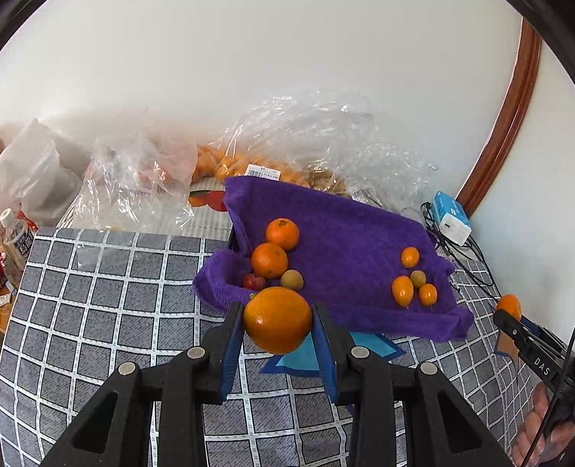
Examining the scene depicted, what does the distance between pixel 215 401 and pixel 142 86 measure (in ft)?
1.61

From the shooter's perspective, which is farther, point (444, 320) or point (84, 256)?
point (444, 320)

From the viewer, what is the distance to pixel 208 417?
0.459 ft

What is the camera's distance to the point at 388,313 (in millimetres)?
229

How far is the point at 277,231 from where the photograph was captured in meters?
0.28

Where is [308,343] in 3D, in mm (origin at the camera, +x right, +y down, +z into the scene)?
(22, 111, 219)

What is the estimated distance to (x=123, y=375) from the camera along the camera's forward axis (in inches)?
2.09

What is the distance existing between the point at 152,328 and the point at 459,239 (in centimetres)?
62.4

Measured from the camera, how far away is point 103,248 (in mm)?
214

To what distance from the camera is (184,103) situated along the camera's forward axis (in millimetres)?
361

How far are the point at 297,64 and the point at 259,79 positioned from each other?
0.07m

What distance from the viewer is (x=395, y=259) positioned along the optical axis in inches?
13.61

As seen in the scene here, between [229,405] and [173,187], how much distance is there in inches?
10.25

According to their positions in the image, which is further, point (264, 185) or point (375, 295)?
point (264, 185)

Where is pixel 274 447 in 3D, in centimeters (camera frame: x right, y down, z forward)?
(-0.8, 17.8, 13.5)

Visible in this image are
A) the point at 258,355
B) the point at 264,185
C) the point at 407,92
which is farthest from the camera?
the point at 407,92

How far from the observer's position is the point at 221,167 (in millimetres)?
373

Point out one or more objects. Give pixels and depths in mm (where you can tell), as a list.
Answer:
- water bottle (16, 235)
- orange (277, 319): 98 mm
- greenish fruit (418, 277): 305 mm
- red fruit (253, 281): 230 mm
- purple towel-lined tray (349, 228): 374 mm
- green-brown fruit (292, 279): 246 mm
